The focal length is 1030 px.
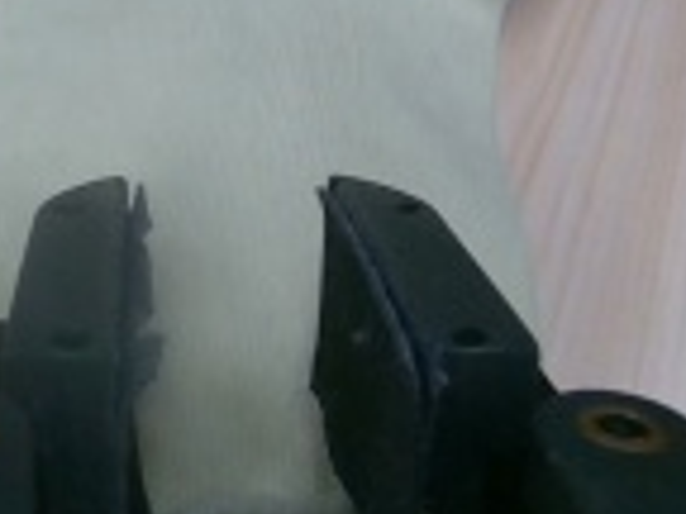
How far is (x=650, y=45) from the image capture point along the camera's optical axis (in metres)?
0.181

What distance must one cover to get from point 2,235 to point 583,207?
0.293 feet

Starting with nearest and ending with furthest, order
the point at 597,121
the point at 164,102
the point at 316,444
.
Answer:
the point at 316,444, the point at 164,102, the point at 597,121

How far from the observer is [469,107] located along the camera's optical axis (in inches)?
6.04

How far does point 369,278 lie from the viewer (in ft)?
0.279

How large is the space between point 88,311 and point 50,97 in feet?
0.162

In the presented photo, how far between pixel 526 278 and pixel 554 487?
75 mm

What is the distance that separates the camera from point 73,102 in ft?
0.390

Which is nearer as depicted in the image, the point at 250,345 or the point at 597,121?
the point at 250,345

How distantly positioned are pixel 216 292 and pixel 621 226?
0.239 ft

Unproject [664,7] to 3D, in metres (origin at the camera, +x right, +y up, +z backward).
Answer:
(0.053, 0.043, -0.186)

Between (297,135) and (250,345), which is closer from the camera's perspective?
(250,345)

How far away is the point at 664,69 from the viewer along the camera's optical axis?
179mm

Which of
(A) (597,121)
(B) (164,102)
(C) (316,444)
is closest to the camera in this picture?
(C) (316,444)

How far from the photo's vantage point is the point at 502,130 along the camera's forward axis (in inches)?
6.18

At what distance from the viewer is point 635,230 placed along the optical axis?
0.524ft

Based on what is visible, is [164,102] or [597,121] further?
[597,121]

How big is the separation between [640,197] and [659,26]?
0.037 metres

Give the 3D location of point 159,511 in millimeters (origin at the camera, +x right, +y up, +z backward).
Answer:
(-17, -23, -93)

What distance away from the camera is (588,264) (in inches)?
6.05

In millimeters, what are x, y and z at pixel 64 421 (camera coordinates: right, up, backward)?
(-19, -11, -70)

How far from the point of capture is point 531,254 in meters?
0.147
